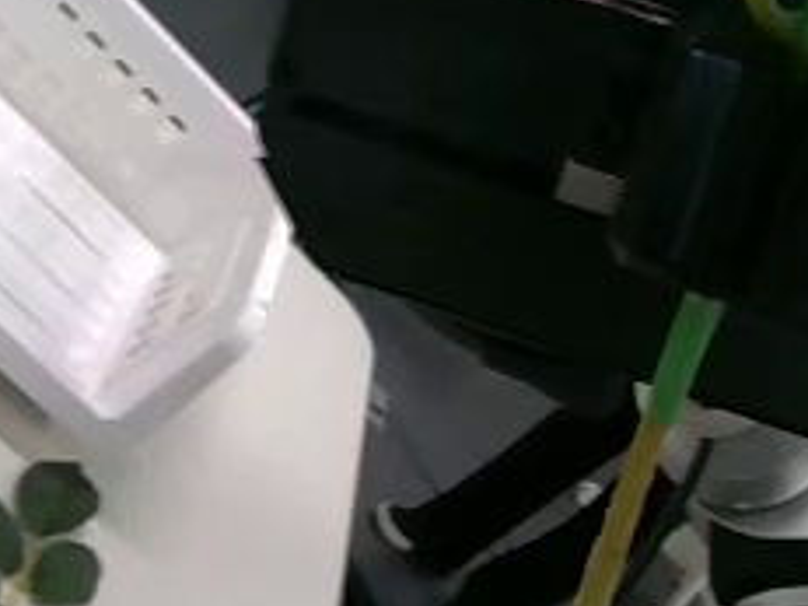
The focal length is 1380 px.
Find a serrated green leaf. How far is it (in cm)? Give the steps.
Pixel: (57, 492)
Opposite edges: (45, 465), (67, 531)
Size in pixels = √((67 - 45)² + (531 - 465)²) = 70 px
True size ≈ 3.7 cm
Depth = focal length × true size / size in pixels = 1380 × 3.7 / 70 = 72.9 cm
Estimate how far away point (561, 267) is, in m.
0.194
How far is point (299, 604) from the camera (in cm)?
82.2
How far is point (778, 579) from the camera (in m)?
0.518
